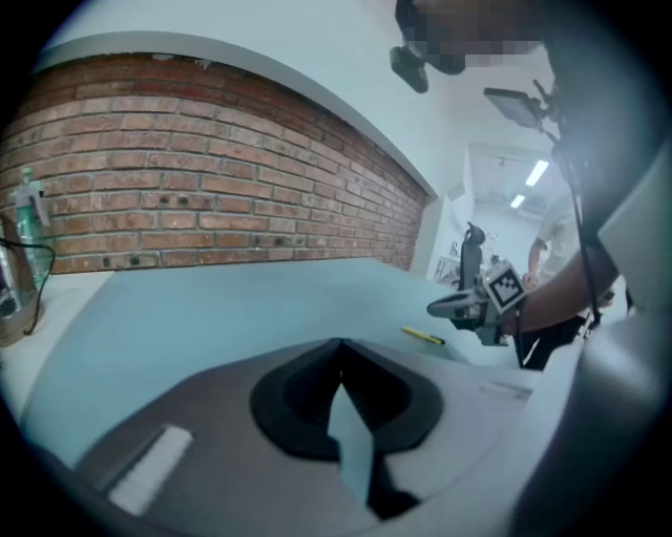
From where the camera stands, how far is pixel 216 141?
328 mm

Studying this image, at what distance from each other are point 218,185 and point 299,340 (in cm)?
49.7

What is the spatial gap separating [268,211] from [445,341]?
656 mm

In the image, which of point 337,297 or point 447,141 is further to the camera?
point 447,141

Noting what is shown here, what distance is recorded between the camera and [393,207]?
1.055 m

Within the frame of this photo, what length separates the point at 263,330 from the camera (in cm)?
25.4

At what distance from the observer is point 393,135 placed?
0.619m

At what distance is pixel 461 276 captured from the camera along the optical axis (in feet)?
3.304

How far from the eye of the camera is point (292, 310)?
0.330 metres

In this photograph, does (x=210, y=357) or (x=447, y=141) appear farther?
(x=447, y=141)

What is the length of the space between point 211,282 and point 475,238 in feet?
5.322

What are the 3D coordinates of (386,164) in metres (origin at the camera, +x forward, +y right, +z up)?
(0.865, 0.310, 0.652)

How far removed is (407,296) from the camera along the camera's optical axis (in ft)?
1.703

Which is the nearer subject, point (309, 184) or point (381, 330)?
point (381, 330)

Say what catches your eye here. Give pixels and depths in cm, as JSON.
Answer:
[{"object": "knife", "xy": [422, 336], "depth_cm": 31.1}]

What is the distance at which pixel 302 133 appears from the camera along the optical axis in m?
0.492

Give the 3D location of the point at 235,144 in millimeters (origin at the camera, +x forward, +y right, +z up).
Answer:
(369, -313, 386)

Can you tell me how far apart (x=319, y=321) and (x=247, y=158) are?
0.533 m
